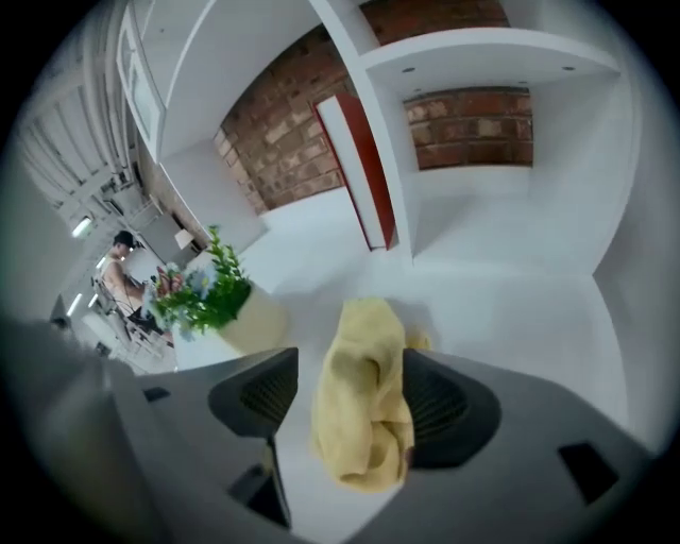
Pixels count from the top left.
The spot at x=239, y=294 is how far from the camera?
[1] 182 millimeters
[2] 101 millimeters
[1] 182 millimeters
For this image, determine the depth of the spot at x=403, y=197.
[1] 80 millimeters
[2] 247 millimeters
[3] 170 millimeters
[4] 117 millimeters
[3] 170 millimeters
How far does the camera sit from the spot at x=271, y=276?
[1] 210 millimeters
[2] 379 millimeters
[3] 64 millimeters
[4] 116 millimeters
[2] 379 millimeters
